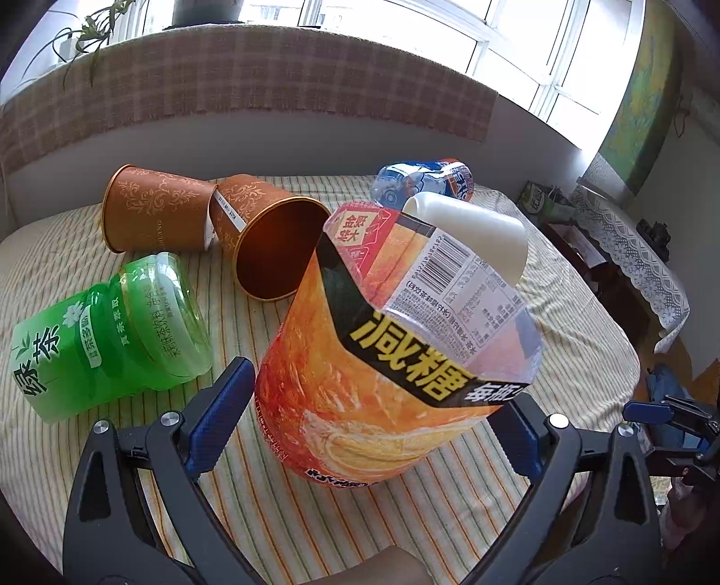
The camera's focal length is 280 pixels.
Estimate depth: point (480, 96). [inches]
The depth is 16.1 inches.
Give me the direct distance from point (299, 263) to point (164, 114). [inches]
It comes to 12.1 inches.
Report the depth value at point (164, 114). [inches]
Somewhere near 9.5 inches.
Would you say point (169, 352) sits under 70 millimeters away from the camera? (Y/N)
N.
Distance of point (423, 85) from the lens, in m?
0.363 meters, roughly.
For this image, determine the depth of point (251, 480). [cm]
10.1 centimeters from the camera.
